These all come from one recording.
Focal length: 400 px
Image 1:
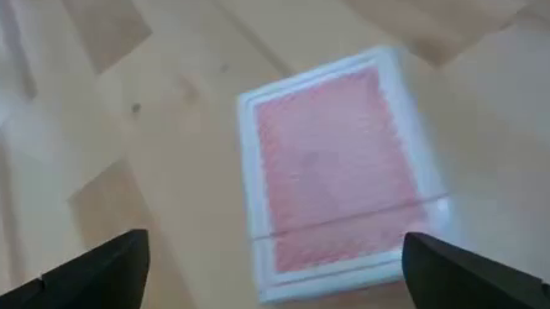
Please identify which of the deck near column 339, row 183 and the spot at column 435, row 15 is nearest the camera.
Going with the deck near column 339, row 183.
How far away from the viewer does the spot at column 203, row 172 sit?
I'd say 7.4 in.
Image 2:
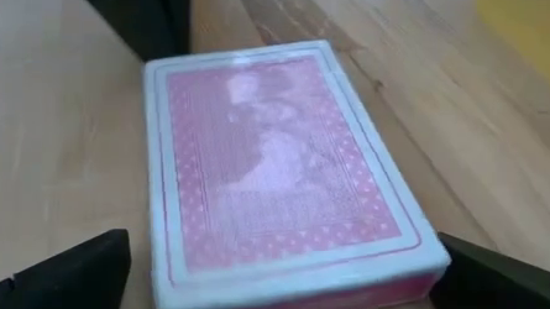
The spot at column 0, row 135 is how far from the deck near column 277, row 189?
It comes to 4.1 in.
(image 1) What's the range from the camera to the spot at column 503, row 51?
About 6.7 in.
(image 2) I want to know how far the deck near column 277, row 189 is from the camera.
The camera is 3.9 in from the deck near column 277, row 189.
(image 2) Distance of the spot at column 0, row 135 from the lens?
Somewhere near 5.2 in.
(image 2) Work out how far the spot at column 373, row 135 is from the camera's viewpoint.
About 4.5 in.
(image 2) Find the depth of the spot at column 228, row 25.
It's roughly 7.2 in from the lens.
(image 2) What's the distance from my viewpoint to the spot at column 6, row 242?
The camera is 4.2 in from the spot at column 6, row 242.
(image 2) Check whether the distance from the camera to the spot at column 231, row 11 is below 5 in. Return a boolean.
false
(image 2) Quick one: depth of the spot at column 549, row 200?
Roughly 5.0 in.
